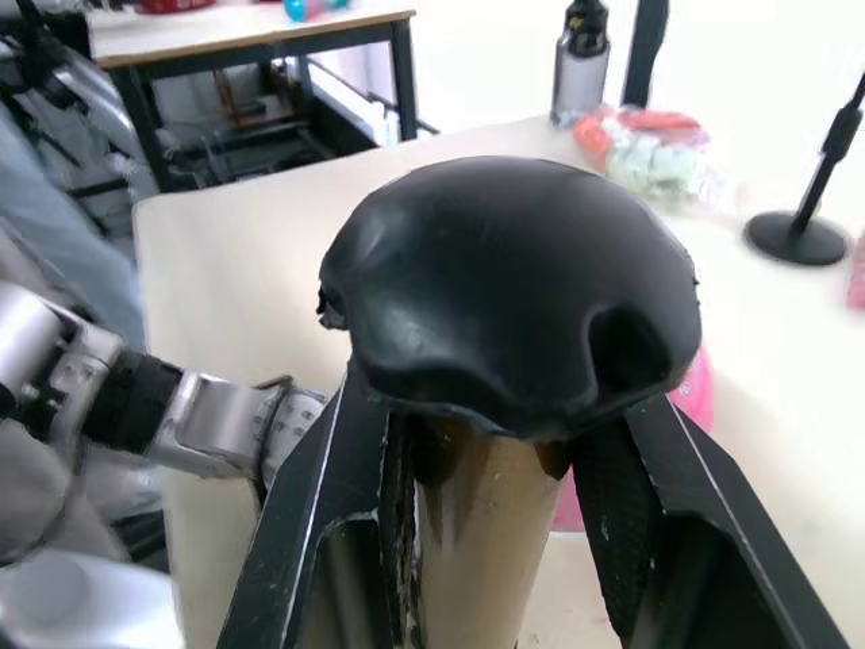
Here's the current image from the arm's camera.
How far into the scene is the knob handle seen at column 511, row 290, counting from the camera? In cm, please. 5.7
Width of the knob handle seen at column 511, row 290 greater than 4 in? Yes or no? No.
